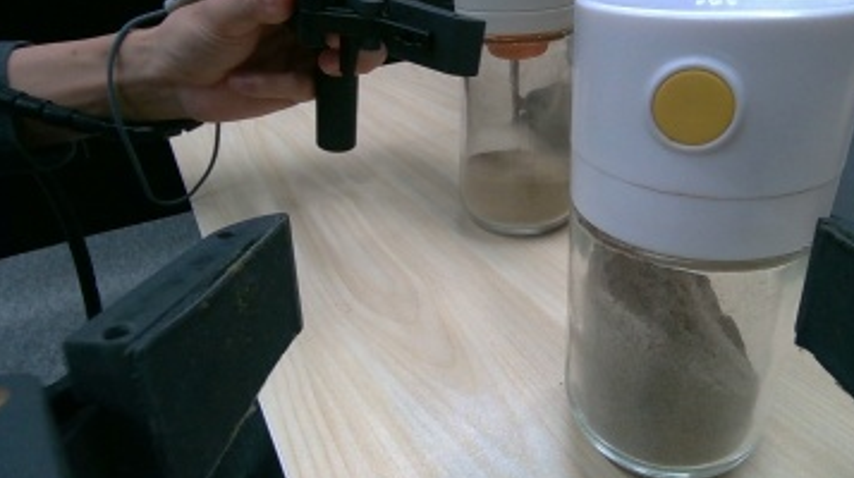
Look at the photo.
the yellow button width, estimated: 0.015 m
